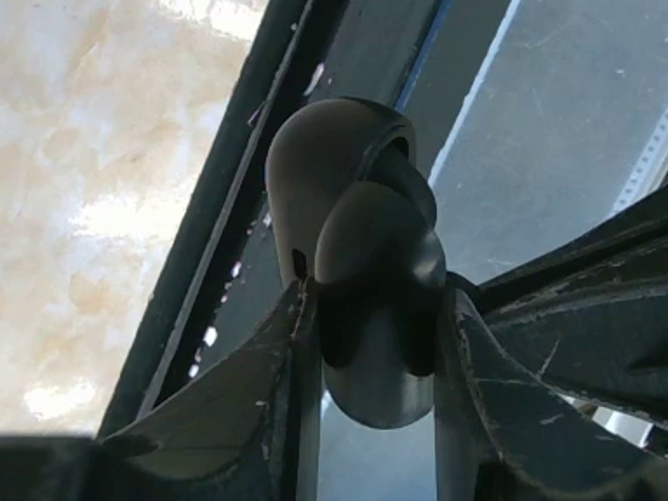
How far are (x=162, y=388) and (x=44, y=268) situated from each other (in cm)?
10.6

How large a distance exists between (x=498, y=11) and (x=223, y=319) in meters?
0.206

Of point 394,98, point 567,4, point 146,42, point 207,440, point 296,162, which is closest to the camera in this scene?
point 207,440

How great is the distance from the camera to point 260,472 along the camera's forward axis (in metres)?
0.074

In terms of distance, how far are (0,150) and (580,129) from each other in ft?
1.379

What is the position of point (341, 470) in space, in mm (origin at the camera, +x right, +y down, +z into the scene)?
(6, 152, 531)

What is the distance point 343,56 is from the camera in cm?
31.7

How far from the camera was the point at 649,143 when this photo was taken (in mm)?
679

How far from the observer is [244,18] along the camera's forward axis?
0.268 m

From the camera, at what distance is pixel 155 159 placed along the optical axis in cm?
27.2

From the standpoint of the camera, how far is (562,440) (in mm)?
79

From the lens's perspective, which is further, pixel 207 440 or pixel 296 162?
pixel 296 162

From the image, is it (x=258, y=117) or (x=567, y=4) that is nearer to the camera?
(x=258, y=117)

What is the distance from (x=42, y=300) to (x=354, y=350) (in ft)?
0.557

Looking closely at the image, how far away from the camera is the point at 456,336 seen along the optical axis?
11.6cm

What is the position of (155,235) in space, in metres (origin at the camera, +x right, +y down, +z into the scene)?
(-0.068, -0.006, 0.292)

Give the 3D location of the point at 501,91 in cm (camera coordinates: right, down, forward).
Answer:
(9.6, -9.1, 42.1)

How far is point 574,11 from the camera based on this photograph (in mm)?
438

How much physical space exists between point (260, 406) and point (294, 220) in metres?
0.058

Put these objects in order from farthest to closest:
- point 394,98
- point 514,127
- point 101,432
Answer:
point 514,127, point 394,98, point 101,432

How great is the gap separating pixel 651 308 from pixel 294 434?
86 millimetres

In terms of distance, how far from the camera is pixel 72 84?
233 mm
